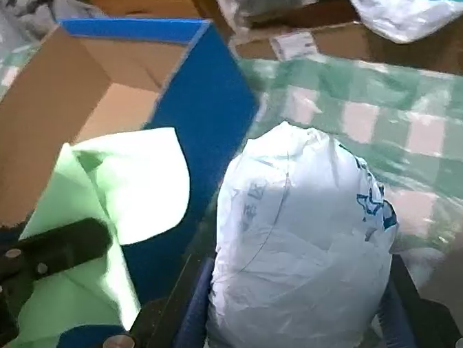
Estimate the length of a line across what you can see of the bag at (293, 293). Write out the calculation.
Actual size ≈ 4.2 cm
Edge pixels: (212, 287), (379, 301)
Size in pixels = √((379 - 212)² + (301 - 287)²) = 168 px
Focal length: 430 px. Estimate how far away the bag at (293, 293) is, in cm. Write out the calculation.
Depth = focal length · actual size / size in pixels = 430 · 4.2 / 168 = 10.8 cm
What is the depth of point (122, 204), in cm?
18.3
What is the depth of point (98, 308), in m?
0.171
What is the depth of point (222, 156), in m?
0.354
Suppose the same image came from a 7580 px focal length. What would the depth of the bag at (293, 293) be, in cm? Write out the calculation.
Depth = focal length · actual size / size in pixels = 7580 · 4.2 / 168 = 189.5 cm
